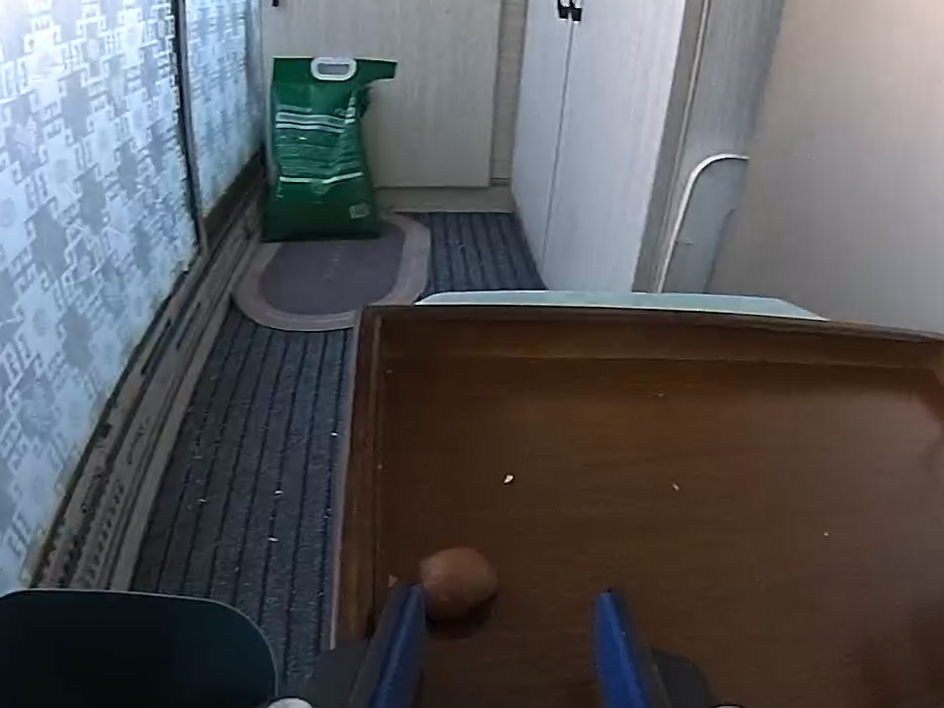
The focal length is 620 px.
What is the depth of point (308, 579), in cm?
64.9
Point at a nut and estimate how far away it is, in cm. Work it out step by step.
Pixel: (456, 581)
Endpoints: (448, 548), (469, 618)
Size in pixels = √((469 - 448)² + (618 - 548)²) = 73 px
Physical size ≈ 1.7 cm
Depth = focal length · physical size / size in pixels = 620 · 1.7 / 73 = 14.4 cm
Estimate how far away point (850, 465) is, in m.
0.191
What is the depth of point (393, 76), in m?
1.182
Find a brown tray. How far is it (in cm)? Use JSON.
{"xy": [761, 484], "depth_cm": 18.0}
